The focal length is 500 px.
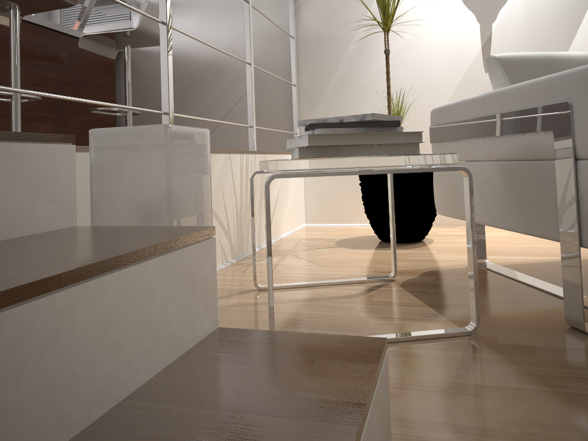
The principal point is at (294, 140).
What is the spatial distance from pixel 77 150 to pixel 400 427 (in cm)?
91

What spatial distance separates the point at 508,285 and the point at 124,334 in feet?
4.25

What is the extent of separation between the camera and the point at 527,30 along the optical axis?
276 cm

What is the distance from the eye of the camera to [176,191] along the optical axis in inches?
39.8

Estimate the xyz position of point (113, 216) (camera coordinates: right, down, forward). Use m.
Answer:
(-0.37, 0.15, 1.02)

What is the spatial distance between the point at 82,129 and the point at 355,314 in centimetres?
238

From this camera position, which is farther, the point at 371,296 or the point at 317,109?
the point at 317,109

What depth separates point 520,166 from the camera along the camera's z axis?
129 centimetres

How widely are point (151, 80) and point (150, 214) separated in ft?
8.48

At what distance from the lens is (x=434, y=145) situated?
5.89 feet

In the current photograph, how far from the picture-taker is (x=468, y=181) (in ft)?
3.67

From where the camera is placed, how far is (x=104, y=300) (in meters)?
0.51

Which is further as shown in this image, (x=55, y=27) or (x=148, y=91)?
(x=148, y=91)

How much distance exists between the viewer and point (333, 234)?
267 centimetres

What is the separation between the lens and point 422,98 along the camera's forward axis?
9.56ft

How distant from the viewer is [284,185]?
2.73 meters

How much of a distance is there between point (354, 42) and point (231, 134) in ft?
3.17

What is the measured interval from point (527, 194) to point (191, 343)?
94 centimetres

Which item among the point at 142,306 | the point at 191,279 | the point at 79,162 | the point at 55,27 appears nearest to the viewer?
the point at 142,306

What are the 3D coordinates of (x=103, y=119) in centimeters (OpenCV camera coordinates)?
(-124, -13, 328)

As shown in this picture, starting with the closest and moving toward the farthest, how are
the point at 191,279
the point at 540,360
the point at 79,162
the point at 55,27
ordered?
1. the point at 191,279
2. the point at 540,360
3. the point at 79,162
4. the point at 55,27

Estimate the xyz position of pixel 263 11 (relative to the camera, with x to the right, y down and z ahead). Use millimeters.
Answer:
(-192, -823, 3211)

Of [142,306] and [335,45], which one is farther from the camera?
[335,45]
